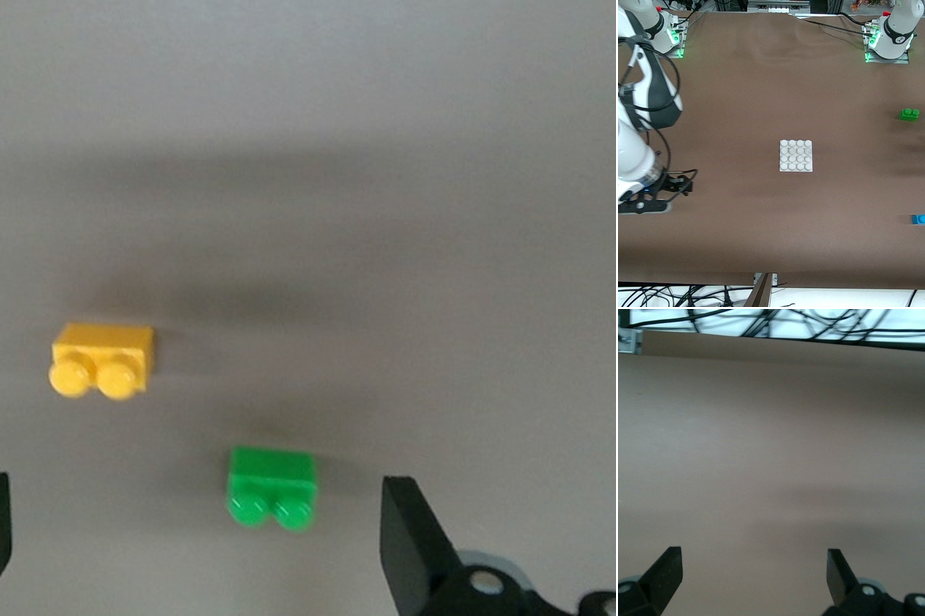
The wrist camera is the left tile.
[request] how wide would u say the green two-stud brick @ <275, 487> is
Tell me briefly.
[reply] Around 0.065 m across.
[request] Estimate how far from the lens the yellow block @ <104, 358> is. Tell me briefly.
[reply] 0.426 m or so.
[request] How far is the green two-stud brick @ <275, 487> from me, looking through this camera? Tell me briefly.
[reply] The green two-stud brick @ <275, 487> sits about 0.453 m away.
